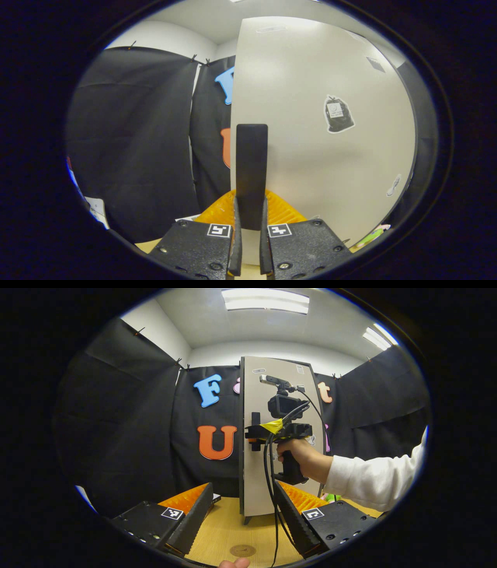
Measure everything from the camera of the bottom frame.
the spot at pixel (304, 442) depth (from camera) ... 243 mm
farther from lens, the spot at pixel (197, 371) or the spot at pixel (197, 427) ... The spot at pixel (197, 371)
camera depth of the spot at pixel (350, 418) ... 873 mm
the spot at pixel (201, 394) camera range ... 1007 mm
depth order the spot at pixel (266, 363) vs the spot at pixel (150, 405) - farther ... The spot at pixel (150, 405)
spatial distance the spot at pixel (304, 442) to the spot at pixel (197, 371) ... 1247 mm
